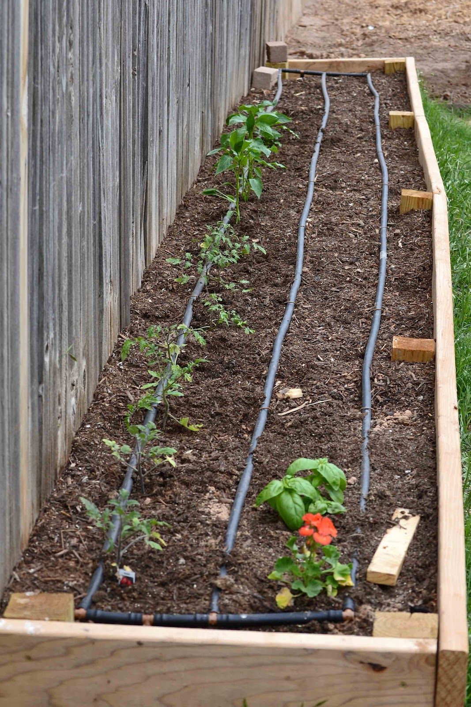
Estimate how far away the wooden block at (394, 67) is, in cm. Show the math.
Edges: (383, 66), (405, 66)
Real span ≈ 21.8 cm
Span in pixels = 405 − 383 = 22 px
Focal length ≈ 820 px
Distance = focal length × real span ÷ span in pixels = 820 × 21.8 ÷ 22 = 812.5 cm
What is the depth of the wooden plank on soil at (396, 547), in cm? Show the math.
Edges: (406, 509), (378, 584)
Real span ≈ 23.7 cm
Span in pixels = √((406 − 378)² + (584 − 509)²) = 80 px
Distance = focal length × real span ÷ span in pixels = 820 × 23.7 ÷ 80 = 242.9 cm
